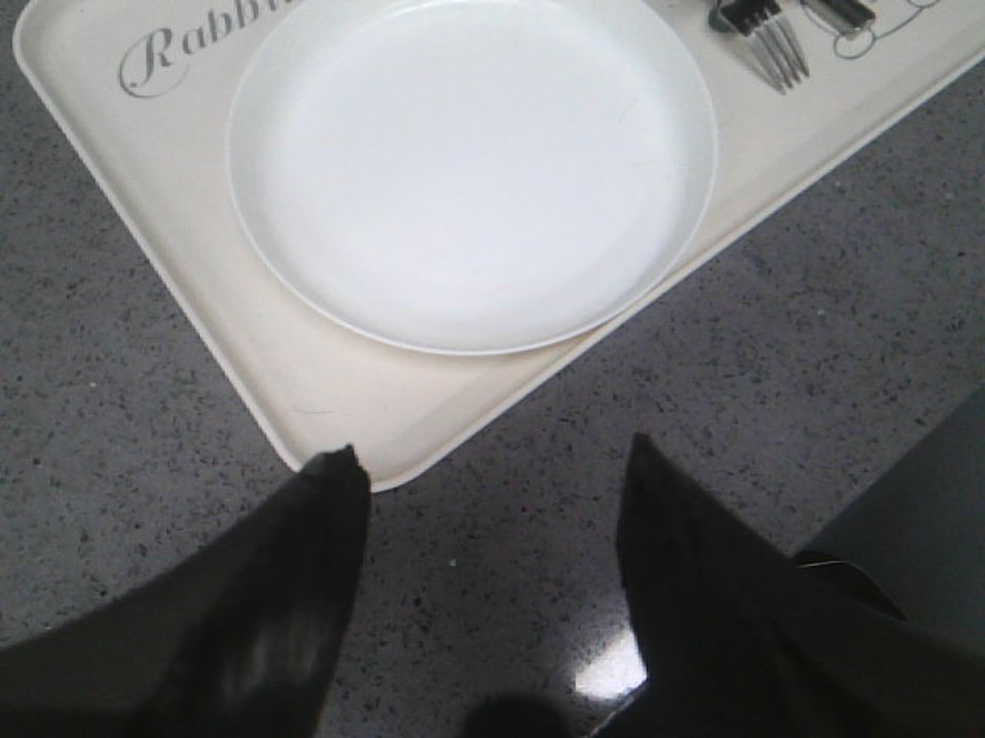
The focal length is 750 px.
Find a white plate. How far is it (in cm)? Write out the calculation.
Location: (467, 176)
Endpoints: (231, 176), (713, 176)
Apparent size = 713 - 231 = 482 px
Real size ~ 18.3 cm
Distance from the camera = focal length * real size / apparent size = 750 * 18.3 / 482 = 28.5 cm
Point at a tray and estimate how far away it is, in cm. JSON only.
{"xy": [134, 77], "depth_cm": 32.7}
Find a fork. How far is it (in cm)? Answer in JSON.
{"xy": [785, 57], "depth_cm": 32.3}
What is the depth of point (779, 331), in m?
0.283
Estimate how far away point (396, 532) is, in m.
0.254
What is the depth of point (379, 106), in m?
0.318
